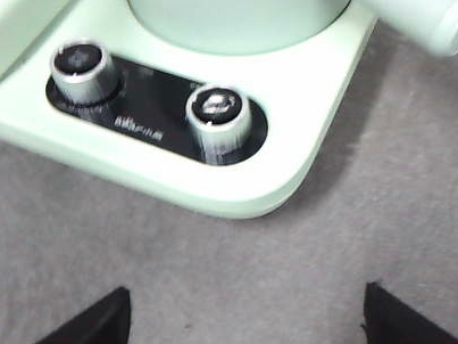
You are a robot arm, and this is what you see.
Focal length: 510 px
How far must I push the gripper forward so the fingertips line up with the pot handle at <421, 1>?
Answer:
Looks like 14 cm.
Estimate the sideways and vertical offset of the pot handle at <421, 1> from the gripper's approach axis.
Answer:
It's 8 cm to the right and 6 cm up in the gripper's frame.
